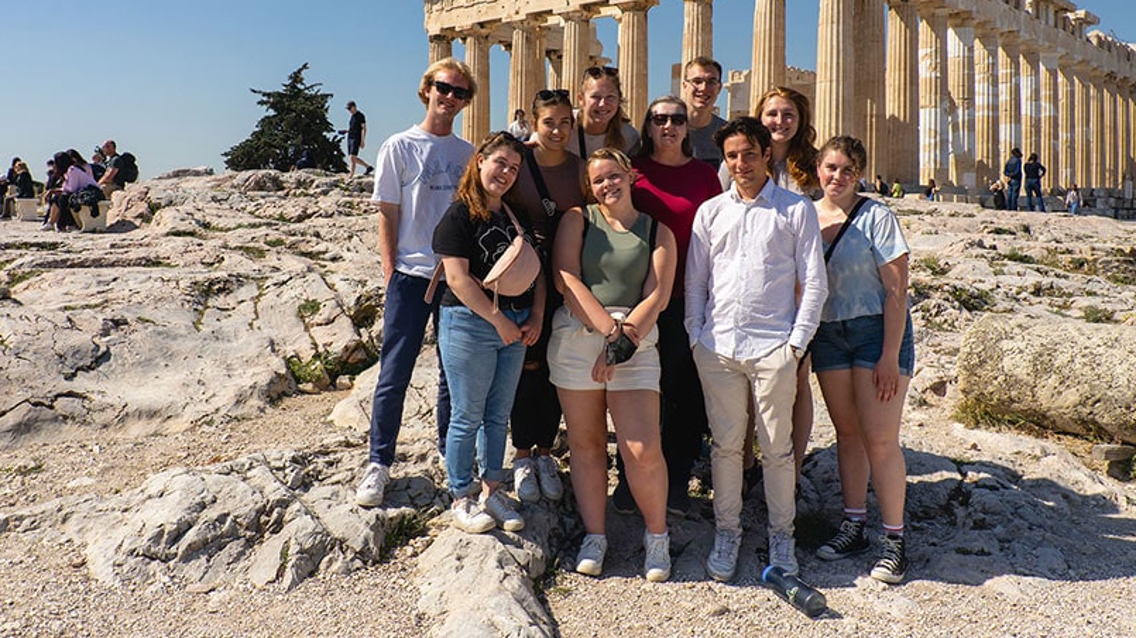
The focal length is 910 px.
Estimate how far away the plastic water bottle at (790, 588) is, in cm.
430.5
